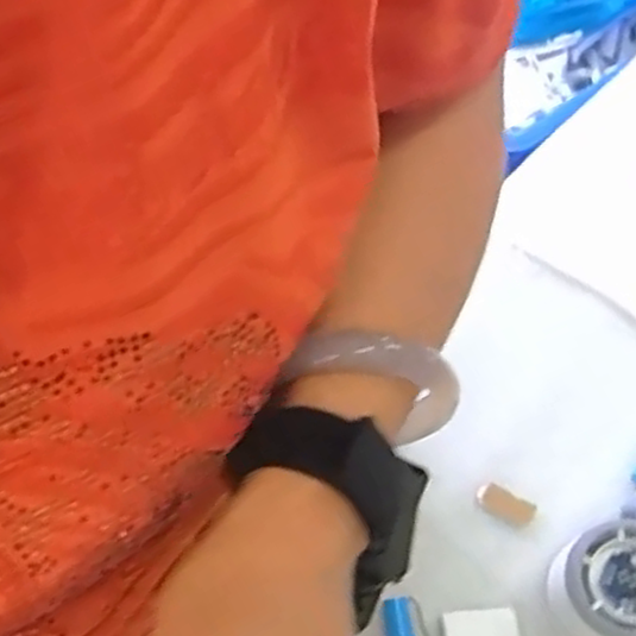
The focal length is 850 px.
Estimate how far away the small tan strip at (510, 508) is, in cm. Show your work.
Endpoints: (478, 490), (532, 520)
Real size ≈ 3.5 cm
Apparent size = √((532 - 478)² + (520 - 490)²) = 62 px
Distance = focal length · real size / apparent size = 850 · 3.5 / 62 = 48.0 cm
